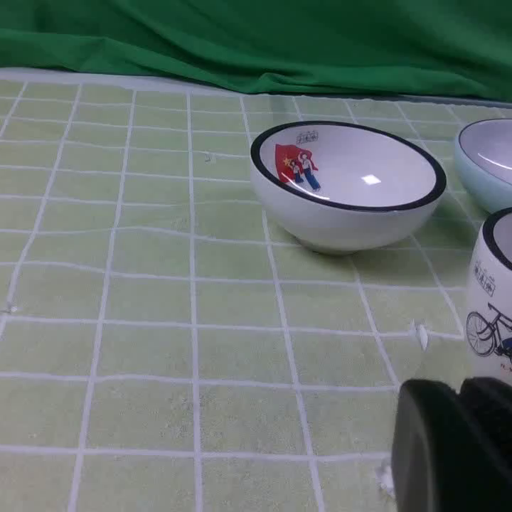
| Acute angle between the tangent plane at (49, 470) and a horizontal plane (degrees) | 0 degrees |
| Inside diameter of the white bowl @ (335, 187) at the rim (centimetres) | 10 centimeters |
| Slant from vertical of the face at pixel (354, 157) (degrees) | 28 degrees |
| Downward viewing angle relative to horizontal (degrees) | 35 degrees |
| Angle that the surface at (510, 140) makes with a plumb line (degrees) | 44 degrees |
